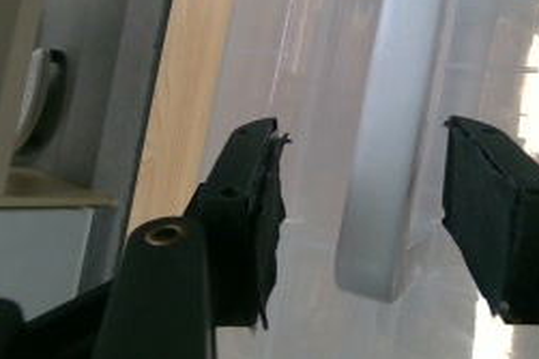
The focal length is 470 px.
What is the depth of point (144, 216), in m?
0.480
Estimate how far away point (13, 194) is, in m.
1.283
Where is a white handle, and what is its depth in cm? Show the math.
Location: (391, 97)
Endpoints: (367, 77), (431, 88)
Apparent size = √((431 - 367)² + (88 - 77)²) = 65 px
Real size ≈ 1.3 cm
Distance = focal length · real size / apparent size = 470 · 1.3 / 65 = 9.4 cm
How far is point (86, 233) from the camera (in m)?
1.425
